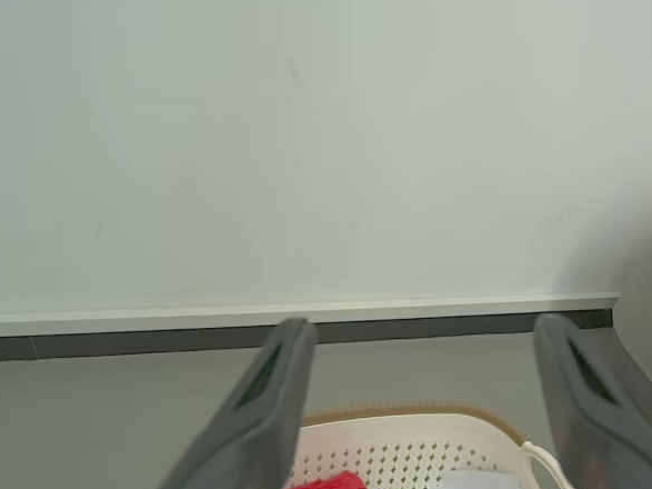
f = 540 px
Q1. How far from the camera would you say pixel (567, 47) is? Tell me briefly.
A1. The camera is 23.3 inches from pixel (567, 47).

Q2. is pixel (251, 440) nearer to camera compared to pixel (69, 106)
A2. Yes.

Q3. How far back from the lens is pixel (401, 468)? Tell me briefly.
A3. Estimated at 20.7 inches.

Q4. how far away is pixel (545, 486) from the camera in this shot
Tell me briefly.
A4. Close to 19.2 inches.

